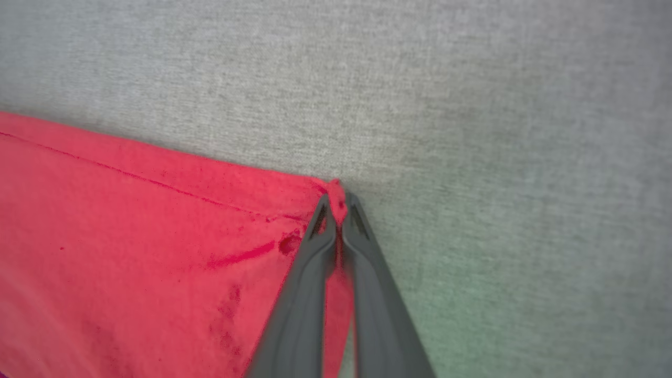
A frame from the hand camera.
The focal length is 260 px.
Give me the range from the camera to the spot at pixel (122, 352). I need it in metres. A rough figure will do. The spot at pixel (122, 352) is at a depth of 0.12 metres.
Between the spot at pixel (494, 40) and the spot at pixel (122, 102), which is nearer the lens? Weighing the spot at pixel (122, 102) against the spot at pixel (494, 40) for camera distance, the nearer is the spot at pixel (494, 40).
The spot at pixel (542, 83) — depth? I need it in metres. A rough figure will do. From the lens, the spot at pixel (542, 83) is about 0.09 metres away.
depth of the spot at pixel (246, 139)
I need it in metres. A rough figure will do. The scene depth at the spot at pixel (246, 139) is 0.11 metres.
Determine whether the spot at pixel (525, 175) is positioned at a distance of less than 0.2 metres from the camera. yes
